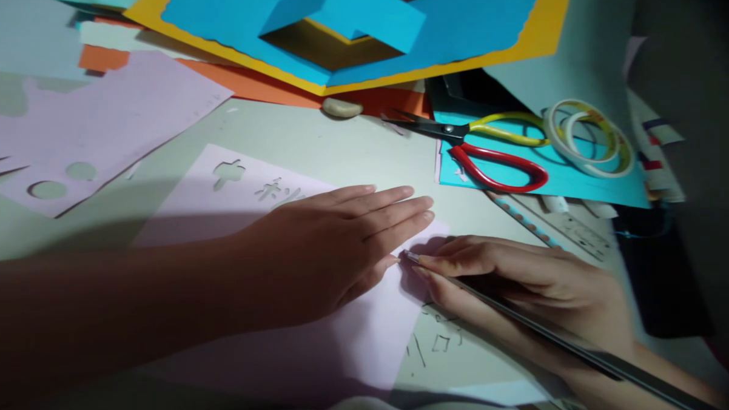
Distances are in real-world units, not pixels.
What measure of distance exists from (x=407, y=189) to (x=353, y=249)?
8.0 cm

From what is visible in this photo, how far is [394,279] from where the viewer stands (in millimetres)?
150

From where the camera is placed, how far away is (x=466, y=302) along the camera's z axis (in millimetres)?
117

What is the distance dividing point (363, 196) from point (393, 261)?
0.218 feet

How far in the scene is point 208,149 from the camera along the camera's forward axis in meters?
0.129

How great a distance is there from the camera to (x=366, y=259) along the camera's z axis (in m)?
0.116

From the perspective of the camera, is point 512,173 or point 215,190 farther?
point 512,173

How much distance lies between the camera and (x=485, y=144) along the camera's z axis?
0.195m

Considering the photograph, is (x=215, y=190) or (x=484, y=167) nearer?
(x=215, y=190)

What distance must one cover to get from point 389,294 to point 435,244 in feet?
0.206

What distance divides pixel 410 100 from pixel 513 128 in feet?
0.351

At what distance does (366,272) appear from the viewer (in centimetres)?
11.8

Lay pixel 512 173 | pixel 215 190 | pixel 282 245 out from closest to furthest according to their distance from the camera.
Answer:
pixel 282 245, pixel 215 190, pixel 512 173

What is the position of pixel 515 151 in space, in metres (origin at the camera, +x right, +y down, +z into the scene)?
(0.144, -0.069, 0.195)

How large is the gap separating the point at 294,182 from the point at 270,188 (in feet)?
0.062

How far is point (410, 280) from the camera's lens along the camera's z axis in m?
0.154

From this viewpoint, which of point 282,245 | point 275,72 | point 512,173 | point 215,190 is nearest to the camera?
point 282,245

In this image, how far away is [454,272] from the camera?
0.399ft

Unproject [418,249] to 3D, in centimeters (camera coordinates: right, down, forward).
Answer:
(4.3, 4.8, 15.9)

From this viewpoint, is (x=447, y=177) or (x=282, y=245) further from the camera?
(x=447, y=177)

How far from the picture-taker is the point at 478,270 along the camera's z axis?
115 millimetres

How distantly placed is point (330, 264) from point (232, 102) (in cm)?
18.6

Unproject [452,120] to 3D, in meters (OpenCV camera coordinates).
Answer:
(0.085, -0.110, 0.192)
